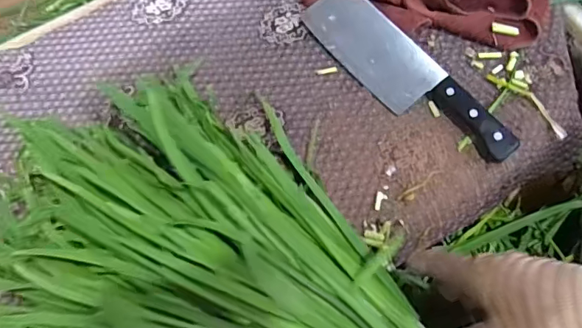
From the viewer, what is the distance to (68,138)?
41.4 centimetres

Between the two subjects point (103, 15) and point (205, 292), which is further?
point (103, 15)

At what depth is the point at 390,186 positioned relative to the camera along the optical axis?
17.28 inches

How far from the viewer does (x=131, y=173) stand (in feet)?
1.278

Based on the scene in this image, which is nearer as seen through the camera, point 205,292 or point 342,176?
point 205,292

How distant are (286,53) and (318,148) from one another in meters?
0.122

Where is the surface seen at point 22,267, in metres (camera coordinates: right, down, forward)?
(-0.174, 0.066, 0.378)

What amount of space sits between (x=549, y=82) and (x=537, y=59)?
0.103 feet

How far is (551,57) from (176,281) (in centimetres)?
39.4

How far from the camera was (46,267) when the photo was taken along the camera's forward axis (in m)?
0.376

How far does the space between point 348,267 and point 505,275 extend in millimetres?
115

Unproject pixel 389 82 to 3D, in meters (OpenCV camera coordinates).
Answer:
(0.100, -0.082, 0.479)

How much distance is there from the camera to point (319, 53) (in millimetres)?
515

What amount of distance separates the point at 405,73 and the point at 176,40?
0.259 meters

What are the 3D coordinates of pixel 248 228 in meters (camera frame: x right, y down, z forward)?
(-0.025, 0.041, 0.348)

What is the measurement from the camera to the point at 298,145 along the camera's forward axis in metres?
0.475

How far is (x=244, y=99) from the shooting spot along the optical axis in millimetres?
512

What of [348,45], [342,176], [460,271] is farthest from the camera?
[348,45]

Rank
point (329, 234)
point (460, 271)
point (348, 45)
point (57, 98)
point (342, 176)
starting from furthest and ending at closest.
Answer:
point (57, 98), point (348, 45), point (342, 176), point (329, 234), point (460, 271)

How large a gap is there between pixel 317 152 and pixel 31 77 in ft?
1.081

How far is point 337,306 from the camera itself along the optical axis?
0.343 metres

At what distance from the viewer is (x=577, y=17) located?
0.473 metres

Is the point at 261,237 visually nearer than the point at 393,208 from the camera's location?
Yes
